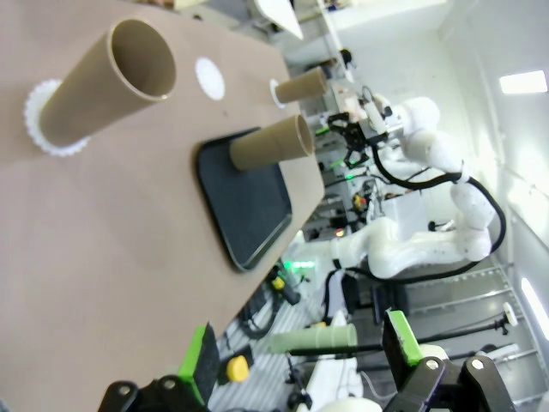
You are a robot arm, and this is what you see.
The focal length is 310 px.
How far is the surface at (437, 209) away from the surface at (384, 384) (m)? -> It comes to 2.43 m.
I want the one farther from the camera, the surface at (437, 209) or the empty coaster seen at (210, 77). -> The farther one is the surface at (437, 209).
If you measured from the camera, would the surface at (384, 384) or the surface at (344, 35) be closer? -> The surface at (384, 384) is nearer.
